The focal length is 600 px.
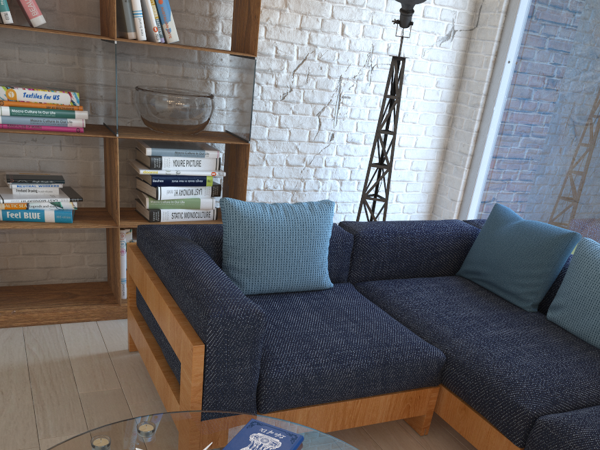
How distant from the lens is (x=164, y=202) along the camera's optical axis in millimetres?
3137

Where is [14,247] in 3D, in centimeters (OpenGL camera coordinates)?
(-152, -12, -321)

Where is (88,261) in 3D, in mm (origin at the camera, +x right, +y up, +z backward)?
(-1198, -204, -3394)

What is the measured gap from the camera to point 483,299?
2839 mm

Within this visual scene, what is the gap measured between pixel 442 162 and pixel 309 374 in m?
2.60

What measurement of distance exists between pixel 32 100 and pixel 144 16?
2.12ft

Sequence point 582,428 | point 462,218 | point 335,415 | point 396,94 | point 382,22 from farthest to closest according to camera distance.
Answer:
point 462,218, point 382,22, point 396,94, point 335,415, point 582,428

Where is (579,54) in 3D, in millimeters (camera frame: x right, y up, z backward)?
(1491, 885, -3450)

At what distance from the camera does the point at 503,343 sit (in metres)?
2.36

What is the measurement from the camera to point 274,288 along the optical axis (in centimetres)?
257

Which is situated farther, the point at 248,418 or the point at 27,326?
the point at 27,326

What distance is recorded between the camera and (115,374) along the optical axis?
2.58 metres

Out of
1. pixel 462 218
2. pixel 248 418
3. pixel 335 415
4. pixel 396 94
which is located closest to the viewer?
pixel 248 418

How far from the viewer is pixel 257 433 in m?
1.55

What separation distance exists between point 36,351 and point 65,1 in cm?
164

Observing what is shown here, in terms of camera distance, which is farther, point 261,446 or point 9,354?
point 9,354

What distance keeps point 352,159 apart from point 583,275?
1.77 meters

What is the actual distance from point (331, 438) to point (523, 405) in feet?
2.51

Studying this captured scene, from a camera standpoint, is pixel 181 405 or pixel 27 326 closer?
pixel 181 405

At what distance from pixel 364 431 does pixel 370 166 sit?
1715 millimetres

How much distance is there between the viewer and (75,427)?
2164 mm

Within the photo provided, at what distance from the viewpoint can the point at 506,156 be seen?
3.88m

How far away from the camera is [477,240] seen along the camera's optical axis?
311 centimetres
